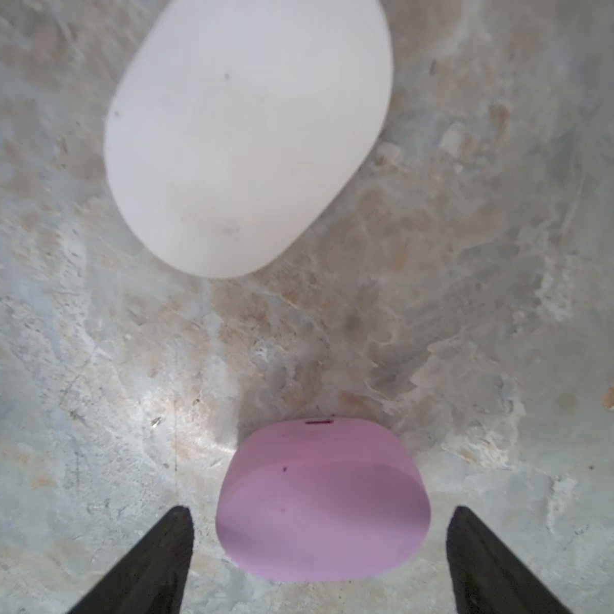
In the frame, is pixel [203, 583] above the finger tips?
no
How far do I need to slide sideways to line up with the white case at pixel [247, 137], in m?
0.014 m to the left
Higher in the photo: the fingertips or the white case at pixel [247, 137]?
the white case at pixel [247, 137]
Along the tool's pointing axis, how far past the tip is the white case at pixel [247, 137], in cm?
1.1 cm
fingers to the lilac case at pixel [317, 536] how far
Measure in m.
0.004 m
